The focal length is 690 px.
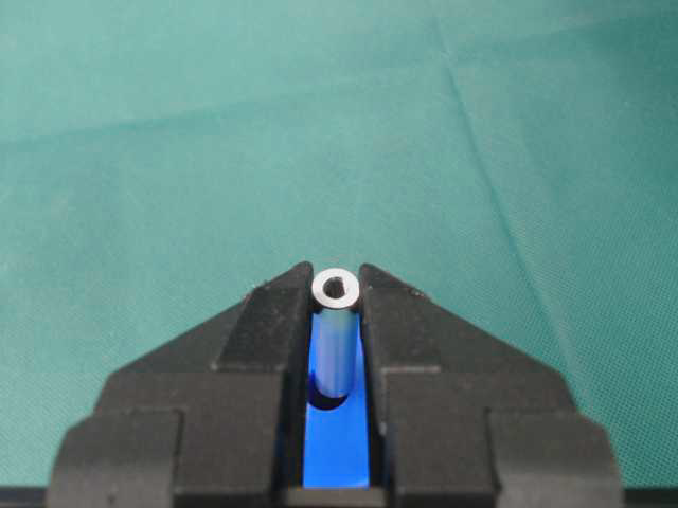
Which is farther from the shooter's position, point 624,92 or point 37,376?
point 624,92

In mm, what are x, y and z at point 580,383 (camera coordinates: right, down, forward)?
(86, 42, 241)

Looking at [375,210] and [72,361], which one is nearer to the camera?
[72,361]

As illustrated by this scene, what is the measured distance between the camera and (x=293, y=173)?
0.29m

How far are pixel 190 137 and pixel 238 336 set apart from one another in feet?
0.71

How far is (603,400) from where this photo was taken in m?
0.24

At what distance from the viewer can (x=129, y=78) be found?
1.081 feet

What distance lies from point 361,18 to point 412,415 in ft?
0.95

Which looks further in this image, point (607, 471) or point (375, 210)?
point (375, 210)

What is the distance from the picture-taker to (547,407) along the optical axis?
3.37 inches

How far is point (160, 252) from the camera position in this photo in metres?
0.28

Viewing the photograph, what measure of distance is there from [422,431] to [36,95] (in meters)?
0.30

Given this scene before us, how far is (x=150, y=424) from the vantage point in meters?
0.08

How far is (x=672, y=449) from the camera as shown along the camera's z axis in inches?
8.97

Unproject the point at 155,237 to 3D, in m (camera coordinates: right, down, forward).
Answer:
(-0.074, -0.011, 0.283)

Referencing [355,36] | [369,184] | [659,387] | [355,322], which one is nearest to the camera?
[355,322]

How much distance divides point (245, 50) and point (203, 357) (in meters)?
0.26

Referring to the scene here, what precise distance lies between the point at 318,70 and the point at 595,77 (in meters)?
0.13

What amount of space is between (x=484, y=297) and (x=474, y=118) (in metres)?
0.09

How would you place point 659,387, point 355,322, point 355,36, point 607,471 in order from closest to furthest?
point 607,471
point 355,322
point 659,387
point 355,36

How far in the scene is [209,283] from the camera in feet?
0.89

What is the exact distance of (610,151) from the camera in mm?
290

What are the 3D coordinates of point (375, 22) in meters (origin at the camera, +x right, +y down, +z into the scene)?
(0.020, -0.119, 0.338)
